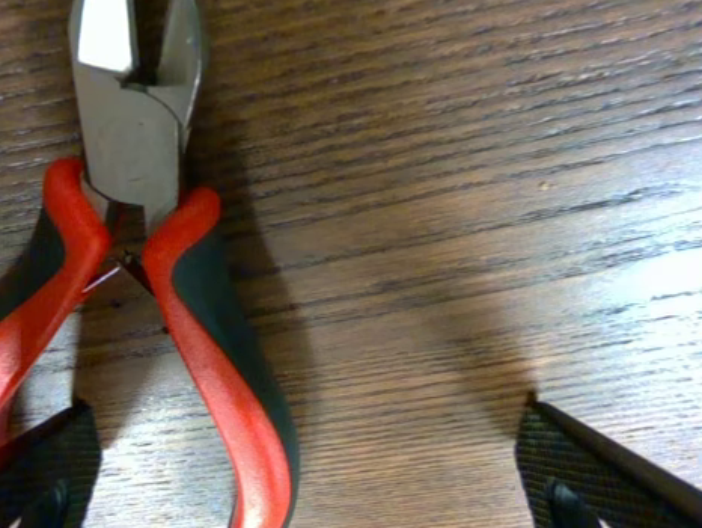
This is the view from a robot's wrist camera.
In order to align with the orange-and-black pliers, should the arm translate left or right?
left
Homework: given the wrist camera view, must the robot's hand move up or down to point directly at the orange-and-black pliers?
up
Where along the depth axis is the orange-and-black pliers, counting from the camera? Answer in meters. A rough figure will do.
0.06 m
